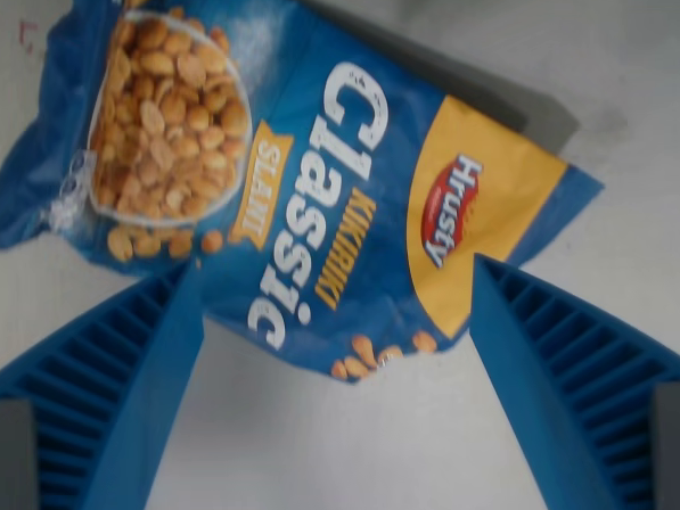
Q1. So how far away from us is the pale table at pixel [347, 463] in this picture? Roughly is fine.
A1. The pale table at pixel [347, 463] sits 37 centimeters from the camera.

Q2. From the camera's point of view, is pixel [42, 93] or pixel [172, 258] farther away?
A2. For pixel [172, 258] versus pixel [42, 93], the deeper object is pixel [172, 258].

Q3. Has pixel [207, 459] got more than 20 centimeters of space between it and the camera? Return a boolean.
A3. True

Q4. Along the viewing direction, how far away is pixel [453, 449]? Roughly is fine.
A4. The estimated depth of pixel [453, 449] from the camera is 36 centimeters.

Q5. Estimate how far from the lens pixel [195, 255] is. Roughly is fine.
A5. Pixel [195, 255] appears at a camera distance of 31 centimeters.

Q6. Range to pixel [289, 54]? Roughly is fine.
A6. The distance between the camera and pixel [289, 54] comes out to 27 centimeters.

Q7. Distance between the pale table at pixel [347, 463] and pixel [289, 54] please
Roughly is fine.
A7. A straight line from the pale table at pixel [347, 463] to pixel [289, 54] would be 21 centimeters long.

